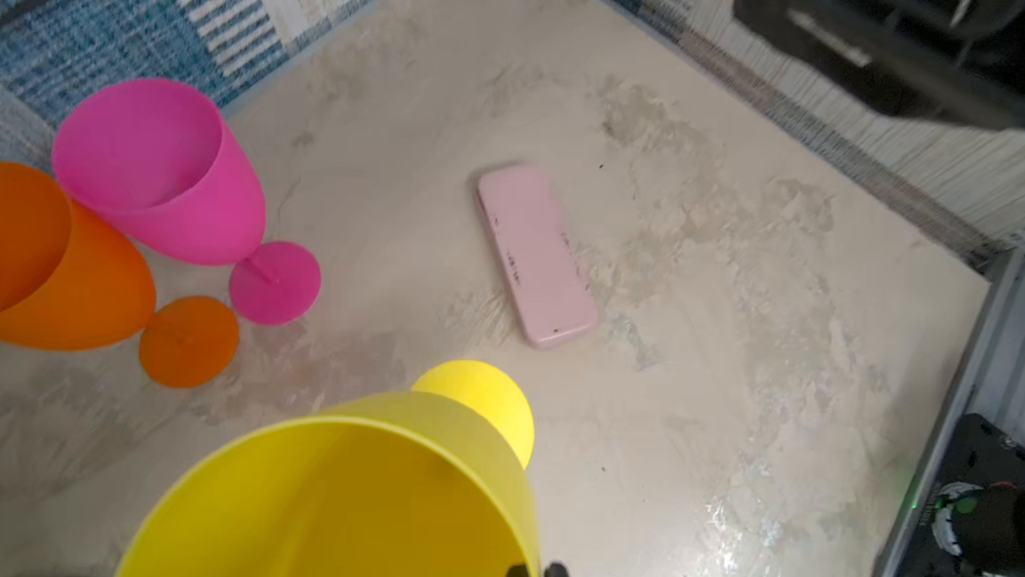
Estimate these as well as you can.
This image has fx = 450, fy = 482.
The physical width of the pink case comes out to 2.6 inches.
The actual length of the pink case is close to 6.5 inches.
